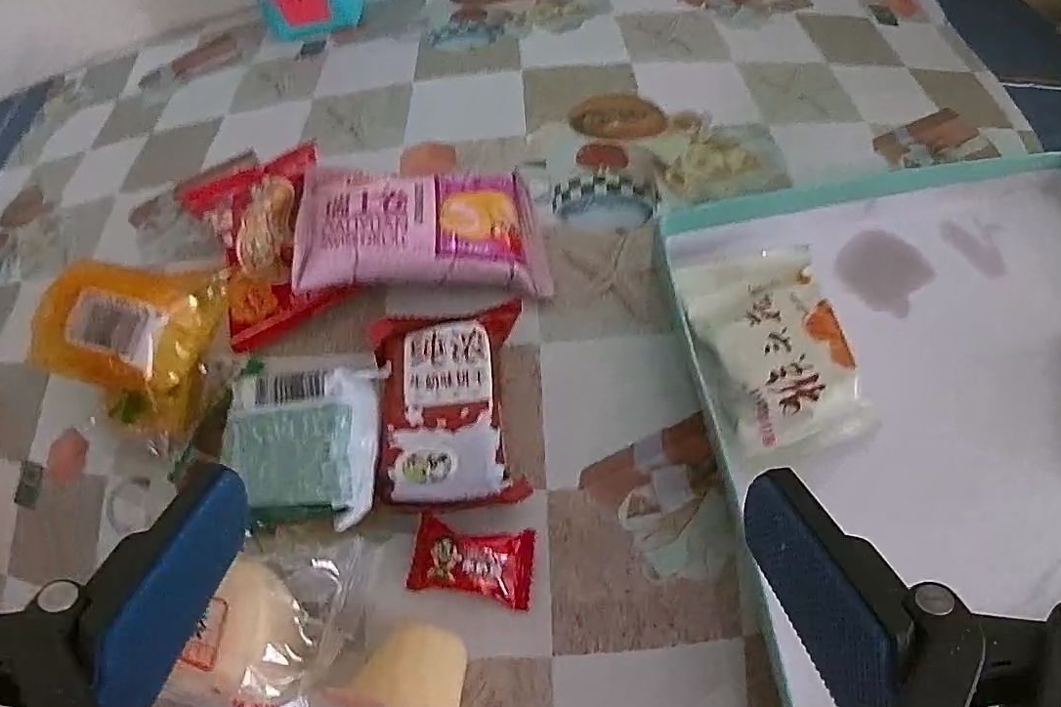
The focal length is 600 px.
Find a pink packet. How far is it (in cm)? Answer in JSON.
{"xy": [422, 230], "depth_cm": 23.2}
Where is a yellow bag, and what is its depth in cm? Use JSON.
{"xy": [119, 333], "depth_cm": 19.8}
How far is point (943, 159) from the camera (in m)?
0.264
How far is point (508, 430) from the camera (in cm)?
22.2
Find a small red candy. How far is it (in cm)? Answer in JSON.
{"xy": [471, 567], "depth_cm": 18.2}
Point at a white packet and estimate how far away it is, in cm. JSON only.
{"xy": [779, 353], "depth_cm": 19.9}
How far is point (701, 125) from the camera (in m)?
0.297
